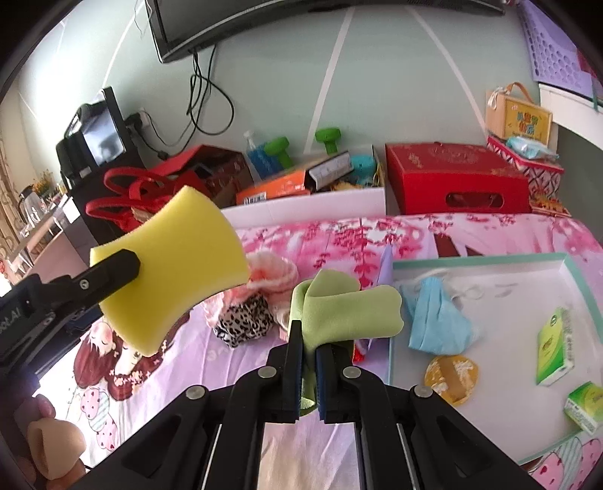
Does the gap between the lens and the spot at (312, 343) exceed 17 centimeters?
No
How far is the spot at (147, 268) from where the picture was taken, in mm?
111 millimeters.
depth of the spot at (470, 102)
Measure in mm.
Depth: 414 millimeters.
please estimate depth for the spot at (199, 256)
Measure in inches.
Somewhere near 5.0 inches.
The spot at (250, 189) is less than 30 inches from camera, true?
Yes
